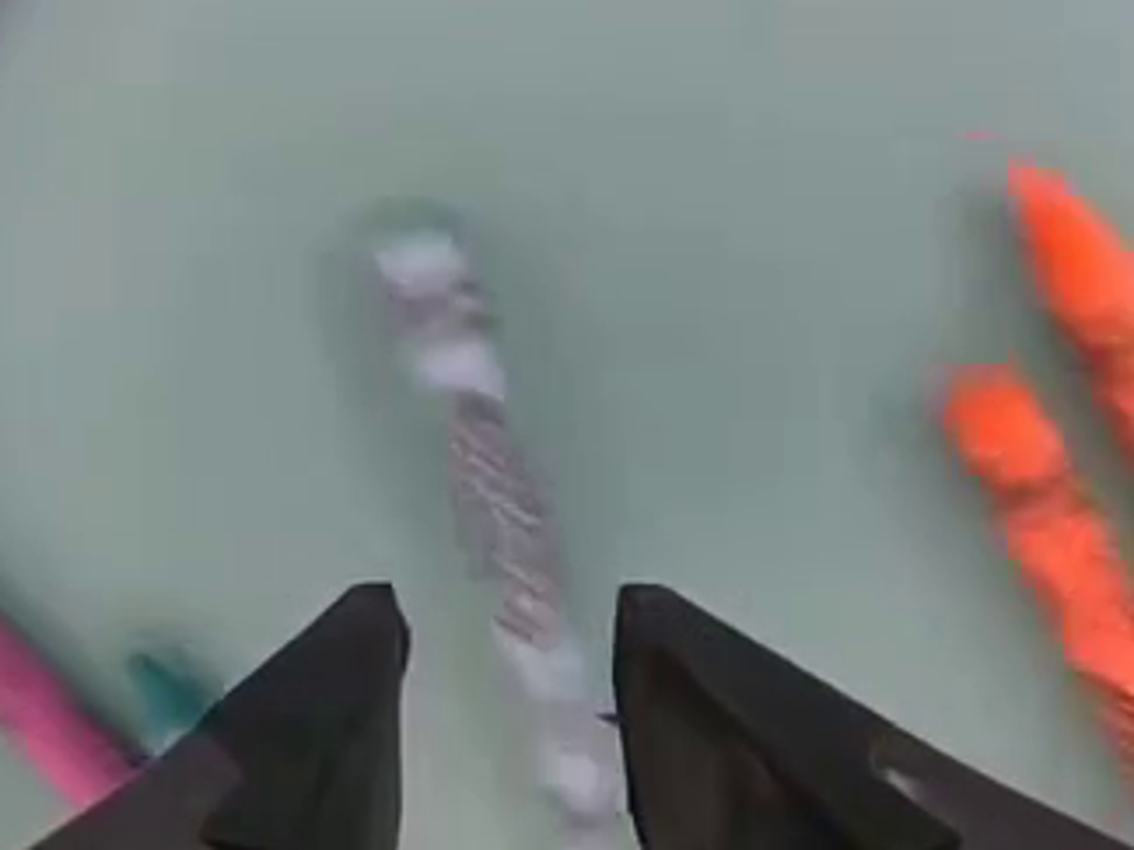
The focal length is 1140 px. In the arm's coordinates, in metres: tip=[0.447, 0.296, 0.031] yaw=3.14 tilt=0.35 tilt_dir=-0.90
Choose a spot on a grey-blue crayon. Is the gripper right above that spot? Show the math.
Grey-blue crayon: at (495, 519)
Going straight down, the gripper lands at: (522, 614)
Offset right in the image: about -0.003 m
Offset up in the image: about 0.010 m
Image right, in the arm's axes = (cos(yaw), sin(yaw)) = (cos(3.14), sin(3.14)) = (-1.000, 0.002)
Image up, in the arm's axes = (-sin(yaw), cos(yaw)) = (-0.002, -1.000)
Move = offset right * image right + offset up * image up = -0.003 * (-1.000, 0.002) + 0.010 * (-0.002, -1.000) = (0.003, -0.010) m
Goal = tip + move = (0.447, 0.296) + (0.003, -0.010) = (0.450, 0.286) m
Distance to move = sqrt(0.003^2 + (-0.010)^2) = 0.010 m
Lined up (within 0.02 m)? 0.010 < 0.02, so yes
